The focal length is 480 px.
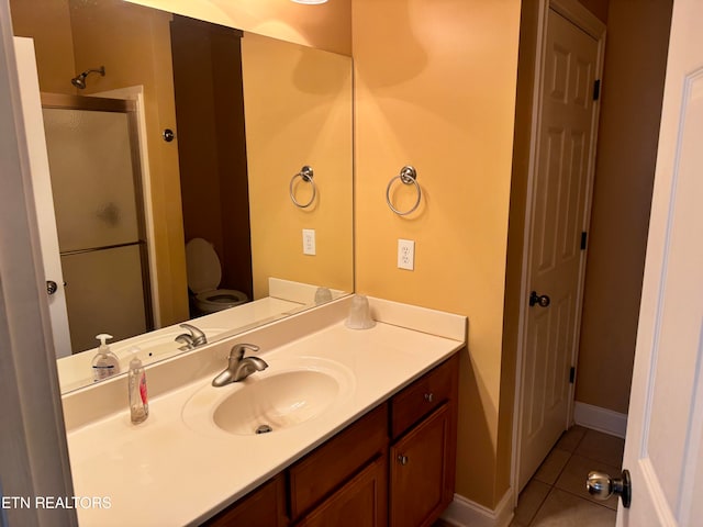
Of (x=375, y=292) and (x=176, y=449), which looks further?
(x=375, y=292)

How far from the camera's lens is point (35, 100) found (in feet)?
3.86

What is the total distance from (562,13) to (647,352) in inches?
62.8

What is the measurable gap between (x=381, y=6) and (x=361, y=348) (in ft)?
4.30

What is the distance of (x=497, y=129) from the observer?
167cm

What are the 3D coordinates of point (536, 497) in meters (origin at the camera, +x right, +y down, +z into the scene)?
(0.84, 1.07, 2.21)

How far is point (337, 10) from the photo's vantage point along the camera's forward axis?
6.22 ft

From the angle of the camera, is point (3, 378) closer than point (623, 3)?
Yes

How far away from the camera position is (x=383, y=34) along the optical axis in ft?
6.16

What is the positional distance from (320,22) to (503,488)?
200cm

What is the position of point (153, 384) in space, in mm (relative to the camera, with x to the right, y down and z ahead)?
(-580, 355, 1418)

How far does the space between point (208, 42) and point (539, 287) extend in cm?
159

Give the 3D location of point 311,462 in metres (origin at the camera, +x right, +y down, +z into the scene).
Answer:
(-0.10, 0.50, 1.22)

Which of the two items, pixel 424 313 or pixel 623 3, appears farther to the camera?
pixel 623 3

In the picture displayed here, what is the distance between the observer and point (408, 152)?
74.4 inches

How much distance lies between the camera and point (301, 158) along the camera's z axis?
2.01m

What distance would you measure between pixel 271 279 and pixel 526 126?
1113 millimetres

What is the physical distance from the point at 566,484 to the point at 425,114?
1823 millimetres

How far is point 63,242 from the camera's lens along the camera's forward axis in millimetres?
1274

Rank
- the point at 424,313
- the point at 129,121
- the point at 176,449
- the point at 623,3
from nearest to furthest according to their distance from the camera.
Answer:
the point at 176,449 → the point at 129,121 → the point at 424,313 → the point at 623,3

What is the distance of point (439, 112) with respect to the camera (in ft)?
5.85

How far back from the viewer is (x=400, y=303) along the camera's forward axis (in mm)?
2020

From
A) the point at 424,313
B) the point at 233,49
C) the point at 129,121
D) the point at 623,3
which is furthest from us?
the point at 623,3
